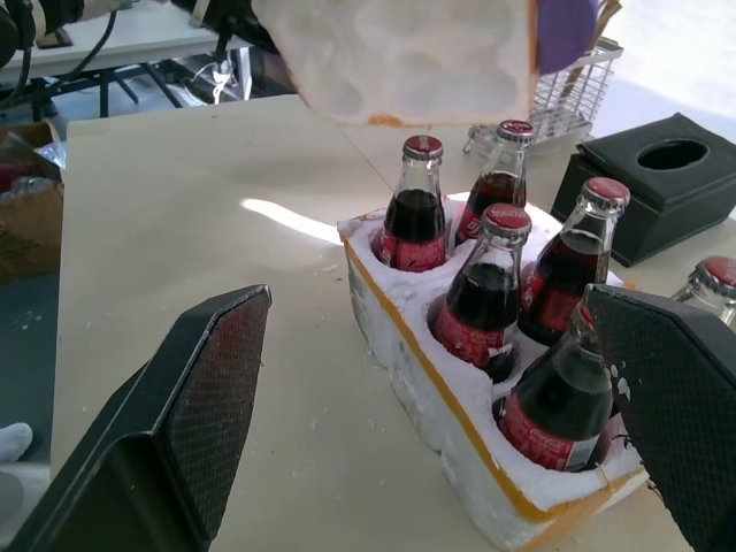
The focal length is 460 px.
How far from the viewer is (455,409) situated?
260mm

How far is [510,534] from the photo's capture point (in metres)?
0.25

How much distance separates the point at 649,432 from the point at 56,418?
41.1 cm

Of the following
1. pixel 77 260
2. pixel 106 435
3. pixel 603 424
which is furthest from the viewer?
pixel 77 260

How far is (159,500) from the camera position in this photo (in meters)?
0.06

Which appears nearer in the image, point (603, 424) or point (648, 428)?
point (648, 428)

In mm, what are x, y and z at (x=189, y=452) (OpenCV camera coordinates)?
(-24, 24, 62)

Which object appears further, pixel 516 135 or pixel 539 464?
pixel 516 135

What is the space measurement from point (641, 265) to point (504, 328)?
35.3cm

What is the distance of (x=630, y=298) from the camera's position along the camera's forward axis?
8.5cm

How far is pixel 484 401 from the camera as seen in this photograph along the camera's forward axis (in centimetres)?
25.9

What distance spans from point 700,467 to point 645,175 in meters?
0.53

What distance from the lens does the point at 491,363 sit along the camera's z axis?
287 mm

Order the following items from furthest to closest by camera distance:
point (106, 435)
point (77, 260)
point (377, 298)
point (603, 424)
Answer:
point (77, 260) → point (377, 298) → point (603, 424) → point (106, 435)

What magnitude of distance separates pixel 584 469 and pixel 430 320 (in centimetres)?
12.7

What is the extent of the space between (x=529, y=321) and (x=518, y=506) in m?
0.13

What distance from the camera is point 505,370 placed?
298 mm

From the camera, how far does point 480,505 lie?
272 mm

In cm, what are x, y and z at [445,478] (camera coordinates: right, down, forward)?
(5.8, 14.4, 32.0)

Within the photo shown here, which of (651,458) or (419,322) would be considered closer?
(651,458)

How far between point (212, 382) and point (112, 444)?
0.056 ft

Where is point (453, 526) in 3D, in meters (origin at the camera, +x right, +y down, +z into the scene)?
(0.060, 0.166, 0.298)

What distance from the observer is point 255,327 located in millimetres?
92
